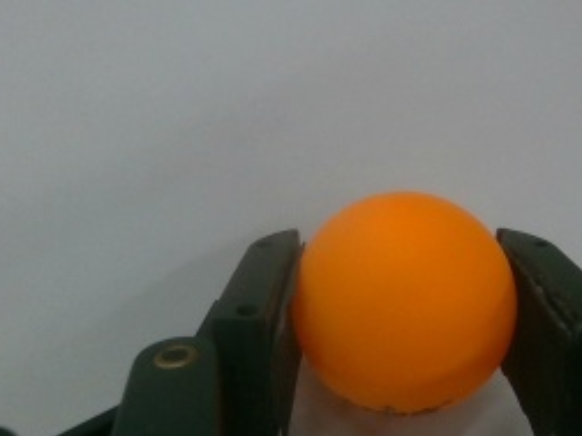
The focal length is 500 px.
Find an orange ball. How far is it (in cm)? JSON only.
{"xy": [405, 294], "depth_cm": 6.7}
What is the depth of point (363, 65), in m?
0.17
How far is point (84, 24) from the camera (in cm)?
16.0
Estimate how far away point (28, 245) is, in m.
0.12
